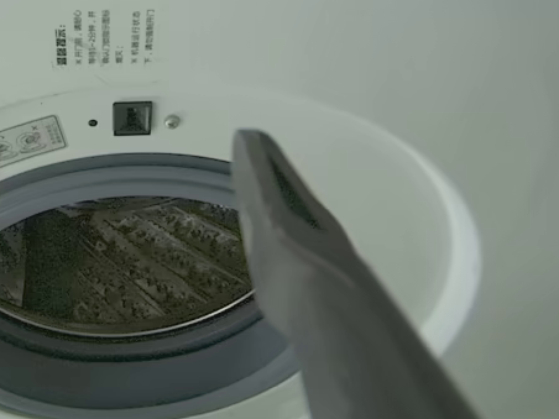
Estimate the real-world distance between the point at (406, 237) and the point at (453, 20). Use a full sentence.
distance from the point at (406, 237) to the point at (453, 20) is roughly 18.9 centimetres
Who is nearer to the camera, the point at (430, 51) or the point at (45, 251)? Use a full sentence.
Of the two, the point at (430, 51) and the point at (45, 251), the one nearest the camera is the point at (430, 51).
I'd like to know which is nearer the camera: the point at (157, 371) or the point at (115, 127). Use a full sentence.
From the camera's viewpoint, the closer of the point at (157, 371) and the point at (115, 127) is the point at (115, 127).
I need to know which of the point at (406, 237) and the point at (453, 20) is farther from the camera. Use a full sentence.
Comparing the point at (453, 20) and the point at (406, 237), the more distant object is the point at (406, 237).
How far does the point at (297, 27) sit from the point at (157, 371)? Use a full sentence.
The point at (157, 371) and the point at (297, 27) are 42.2 centimetres apart.
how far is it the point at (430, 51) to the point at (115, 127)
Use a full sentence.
The point at (430, 51) and the point at (115, 127) sit about 16.5 centimetres from each other.
